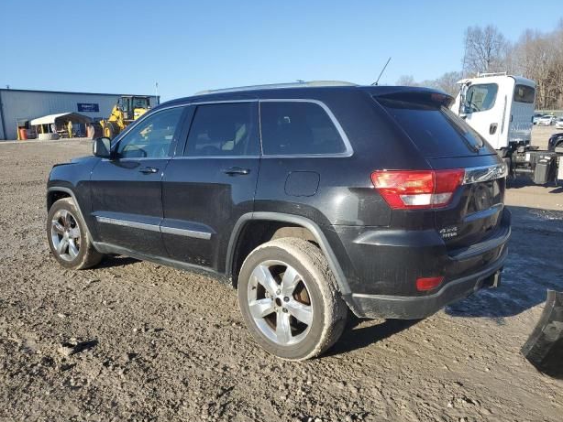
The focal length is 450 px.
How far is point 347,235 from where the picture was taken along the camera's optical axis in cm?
270

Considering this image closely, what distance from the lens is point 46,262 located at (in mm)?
5160

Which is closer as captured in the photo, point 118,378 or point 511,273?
point 118,378

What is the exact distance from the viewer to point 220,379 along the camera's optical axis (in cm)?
283

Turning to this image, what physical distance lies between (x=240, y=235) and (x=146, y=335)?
1074 millimetres

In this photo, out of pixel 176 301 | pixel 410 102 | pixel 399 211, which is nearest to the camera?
pixel 399 211

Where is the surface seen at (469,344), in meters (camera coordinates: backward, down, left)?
(-3.29, 0.98, -1.38)

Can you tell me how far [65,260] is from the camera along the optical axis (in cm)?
489

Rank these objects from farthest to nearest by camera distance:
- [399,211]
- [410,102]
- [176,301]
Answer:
[176,301] → [410,102] → [399,211]

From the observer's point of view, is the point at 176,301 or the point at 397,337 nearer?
the point at 397,337

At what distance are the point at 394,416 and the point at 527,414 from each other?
2.46 feet

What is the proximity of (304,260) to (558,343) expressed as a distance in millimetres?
1609

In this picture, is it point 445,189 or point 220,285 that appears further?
point 220,285

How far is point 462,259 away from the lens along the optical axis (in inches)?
109

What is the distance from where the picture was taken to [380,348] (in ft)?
10.6

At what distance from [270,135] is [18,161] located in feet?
68.6

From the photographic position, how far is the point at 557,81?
66.7 m

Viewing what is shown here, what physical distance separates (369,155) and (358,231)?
47 centimetres

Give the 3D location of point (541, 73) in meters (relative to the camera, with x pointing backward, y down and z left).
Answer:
(-66.69, -20.42, -38.59)

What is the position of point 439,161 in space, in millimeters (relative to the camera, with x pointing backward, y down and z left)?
(-2725, -301, -961)

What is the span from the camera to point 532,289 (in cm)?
430

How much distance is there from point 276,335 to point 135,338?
3.60ft

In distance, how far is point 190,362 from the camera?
3022 millimetres
